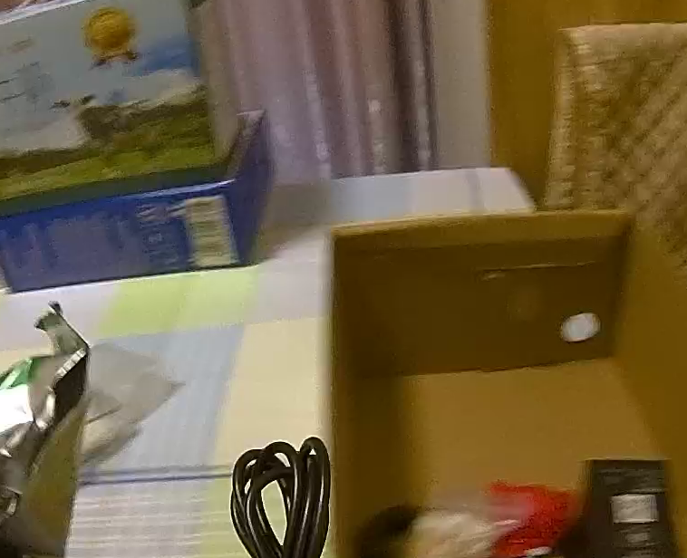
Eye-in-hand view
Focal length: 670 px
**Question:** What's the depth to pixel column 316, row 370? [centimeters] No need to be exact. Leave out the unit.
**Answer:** 52

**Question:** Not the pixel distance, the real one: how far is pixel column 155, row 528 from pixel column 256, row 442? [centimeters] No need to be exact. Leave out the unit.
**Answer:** 10

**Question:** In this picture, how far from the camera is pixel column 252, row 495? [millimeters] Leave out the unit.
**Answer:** 137

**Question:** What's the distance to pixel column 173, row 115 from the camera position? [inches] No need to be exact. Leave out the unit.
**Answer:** 23

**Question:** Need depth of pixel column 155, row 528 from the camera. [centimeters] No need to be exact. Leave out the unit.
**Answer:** 40

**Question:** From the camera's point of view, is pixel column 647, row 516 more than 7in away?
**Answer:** yes

